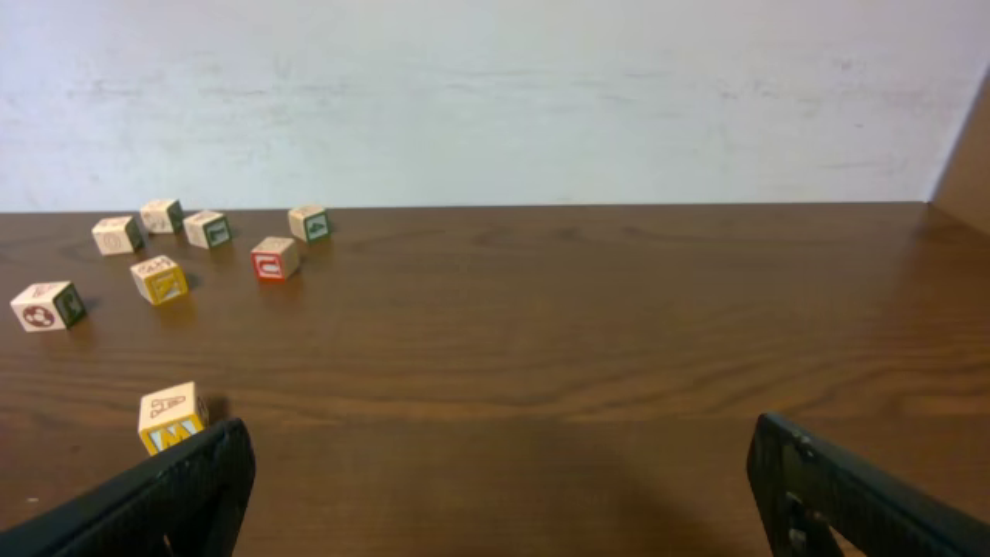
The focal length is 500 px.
### how far is the hand from the yellow-faced block at the finger tips
A. 0.27 m
B. 0.45 m
A

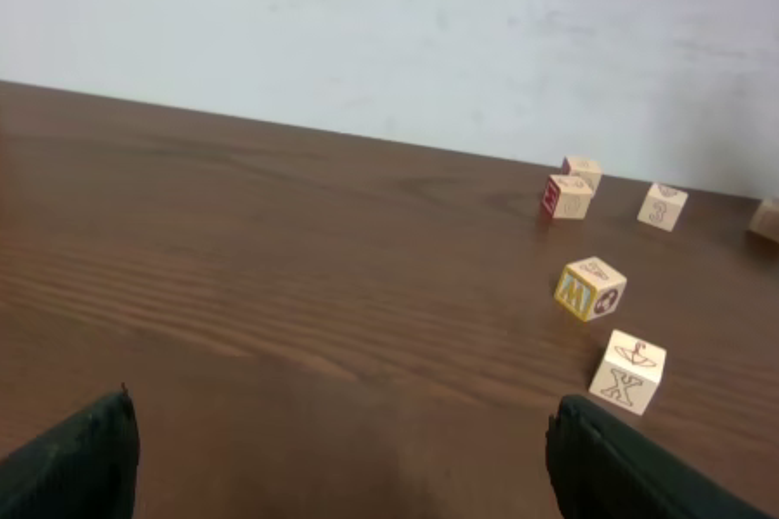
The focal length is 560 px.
### how far is the hand from the yellow-faced block at (589,288) at the finger tips
A. 0.32 m
B. 0.21 m
A

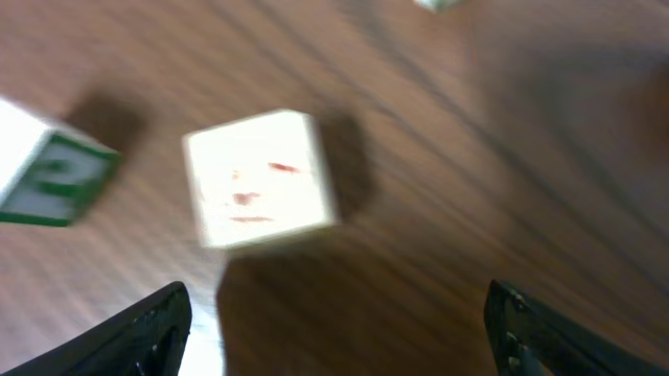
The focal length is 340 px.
### how far is the hand from the green-printed block at (47,171) at the finger tips
A. 0.20 m
B. 0.09 m
B

